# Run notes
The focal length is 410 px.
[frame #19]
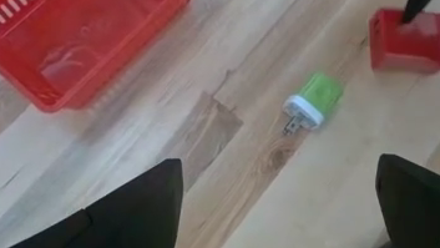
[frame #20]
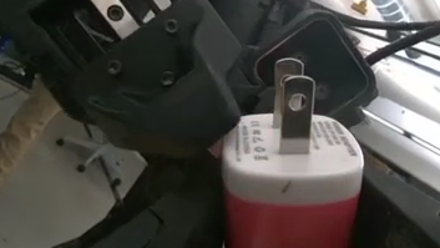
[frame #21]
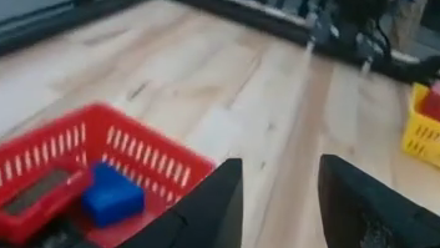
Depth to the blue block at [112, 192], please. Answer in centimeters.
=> Approx. 28.2 cm
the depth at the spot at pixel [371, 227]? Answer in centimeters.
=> Approx. 7.2 cm
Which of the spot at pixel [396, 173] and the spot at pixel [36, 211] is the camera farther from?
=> The spot at pixel [396, 173]
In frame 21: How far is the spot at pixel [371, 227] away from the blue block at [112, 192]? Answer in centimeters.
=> Approx. 23.4 cm
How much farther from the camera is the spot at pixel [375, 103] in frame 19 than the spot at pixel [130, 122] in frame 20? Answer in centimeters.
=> 20.1 cm
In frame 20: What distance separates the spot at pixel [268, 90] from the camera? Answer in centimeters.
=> Approx. 19.5 cm
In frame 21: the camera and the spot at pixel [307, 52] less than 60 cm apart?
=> No
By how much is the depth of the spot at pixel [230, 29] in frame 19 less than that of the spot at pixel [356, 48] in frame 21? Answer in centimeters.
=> 39.2 cm
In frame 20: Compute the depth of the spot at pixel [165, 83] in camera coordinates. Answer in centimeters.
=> Approx. 14.7 cm
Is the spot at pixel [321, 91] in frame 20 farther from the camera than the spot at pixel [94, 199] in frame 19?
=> No
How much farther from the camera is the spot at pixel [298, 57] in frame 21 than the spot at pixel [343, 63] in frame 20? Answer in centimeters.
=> 49.1 cm
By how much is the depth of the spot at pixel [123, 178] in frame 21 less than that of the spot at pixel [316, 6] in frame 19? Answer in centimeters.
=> 4.4 cm
